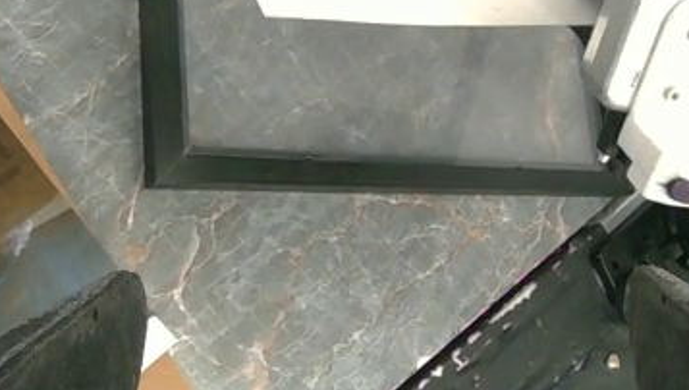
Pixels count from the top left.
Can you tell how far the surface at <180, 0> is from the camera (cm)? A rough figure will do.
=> Close to 42 cm.
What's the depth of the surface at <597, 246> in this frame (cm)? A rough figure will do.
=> About 56 cm from the camera.
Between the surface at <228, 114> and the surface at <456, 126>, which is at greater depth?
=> That would be the surface at <456, 126>.
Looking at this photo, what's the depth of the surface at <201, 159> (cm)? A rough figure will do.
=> It's 41 cm away.
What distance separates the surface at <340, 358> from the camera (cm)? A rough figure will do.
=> 44 cm from the camera.
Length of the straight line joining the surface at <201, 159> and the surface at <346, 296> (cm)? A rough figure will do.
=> Close to 11 cm.
